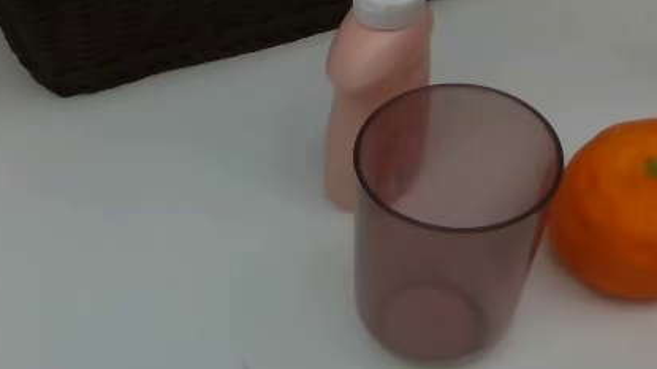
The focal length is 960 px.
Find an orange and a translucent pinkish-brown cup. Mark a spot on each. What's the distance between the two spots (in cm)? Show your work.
Orange: at (632, 206), depth ≈ 38.3 cm
Translucent pinkish-brown cup: at (459, 162), depth ≈ 37.8 cm
Gap in the image plane ≈ 7.1 cm
Depth gap = 38.3 − 37.8 = 0.5 cm
Distance = √(gap in the image plane² + depth gap²) = √(7.1² + 0.5²) = 7.1 cm
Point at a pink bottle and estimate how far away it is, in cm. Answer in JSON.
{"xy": [379, 60], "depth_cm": 38.7}
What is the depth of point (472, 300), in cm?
35.3
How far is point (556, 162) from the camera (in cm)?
33.1
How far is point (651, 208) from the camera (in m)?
0.38
